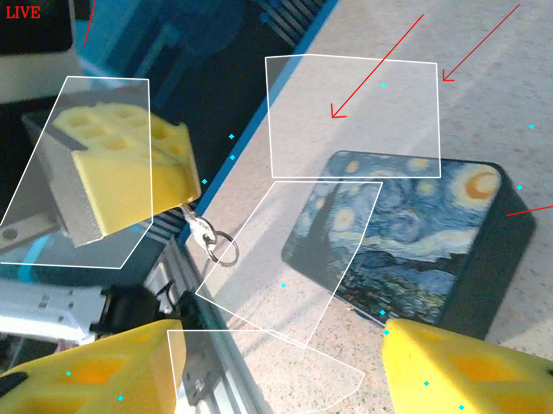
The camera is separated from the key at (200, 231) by 0.138 m.
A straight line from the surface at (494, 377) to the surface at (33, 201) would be 0.187 m long.
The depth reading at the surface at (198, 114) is 0.733 m.
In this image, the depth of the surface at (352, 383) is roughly 0.307 m.
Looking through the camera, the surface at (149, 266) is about 0.799 m away.
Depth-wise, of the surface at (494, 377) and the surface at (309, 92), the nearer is the surface at (494, 377).
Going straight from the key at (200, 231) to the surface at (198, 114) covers 0.650 m.
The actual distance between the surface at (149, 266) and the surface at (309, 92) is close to 0.535 m.
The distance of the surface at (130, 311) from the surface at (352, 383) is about 0.298 m.
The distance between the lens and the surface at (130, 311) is 0.444 m.
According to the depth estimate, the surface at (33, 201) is 0.158 m from the camera.
